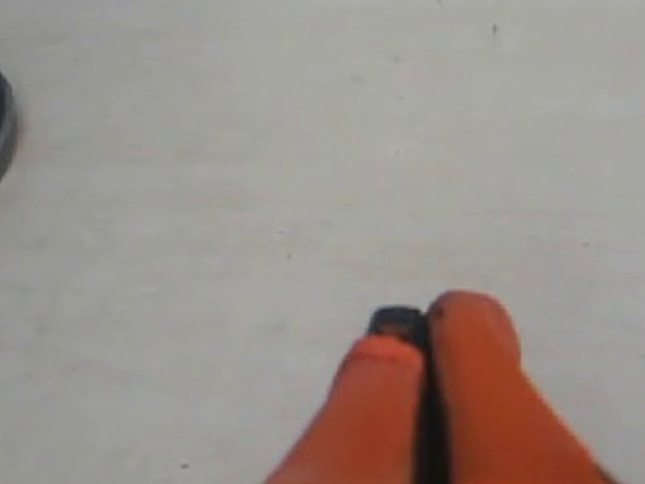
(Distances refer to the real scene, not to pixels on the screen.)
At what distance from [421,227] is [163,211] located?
121mm

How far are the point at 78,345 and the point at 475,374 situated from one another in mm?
311

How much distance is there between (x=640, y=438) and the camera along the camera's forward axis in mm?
302

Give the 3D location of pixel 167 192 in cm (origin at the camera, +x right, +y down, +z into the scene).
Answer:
(-7.1, -2.3, 44.9)

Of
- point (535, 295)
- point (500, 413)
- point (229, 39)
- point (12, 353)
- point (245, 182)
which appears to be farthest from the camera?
point (229, 39)

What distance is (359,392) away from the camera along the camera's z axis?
3.75 inches

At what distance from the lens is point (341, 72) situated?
1.638 ft

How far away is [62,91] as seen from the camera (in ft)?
1.78

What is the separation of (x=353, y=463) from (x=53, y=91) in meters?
0.50

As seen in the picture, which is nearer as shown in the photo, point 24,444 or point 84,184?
point 24,444

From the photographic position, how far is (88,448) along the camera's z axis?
1.142 feet

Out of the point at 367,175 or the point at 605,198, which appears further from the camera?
the point at 367,175

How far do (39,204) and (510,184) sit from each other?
22.0cm

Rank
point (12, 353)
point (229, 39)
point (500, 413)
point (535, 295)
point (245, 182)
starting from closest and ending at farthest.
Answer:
1. point (500, 413)
2. point (535, 295)
3. point (12, 353)
4. point (245, 182)
5. point (229, 39)

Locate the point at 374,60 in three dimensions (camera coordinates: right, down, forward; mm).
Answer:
(27, -96, 501)

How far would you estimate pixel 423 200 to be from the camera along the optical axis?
40.8 cm

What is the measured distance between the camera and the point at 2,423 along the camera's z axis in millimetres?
366

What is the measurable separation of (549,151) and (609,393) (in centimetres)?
13.3

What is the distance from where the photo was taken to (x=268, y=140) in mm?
465

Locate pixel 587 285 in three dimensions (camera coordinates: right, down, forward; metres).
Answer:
(0.098, 0.017, 0.351)

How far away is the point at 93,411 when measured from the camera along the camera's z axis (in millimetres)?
360

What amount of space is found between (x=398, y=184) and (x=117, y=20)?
269 mm

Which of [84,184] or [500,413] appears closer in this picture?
[500,413]
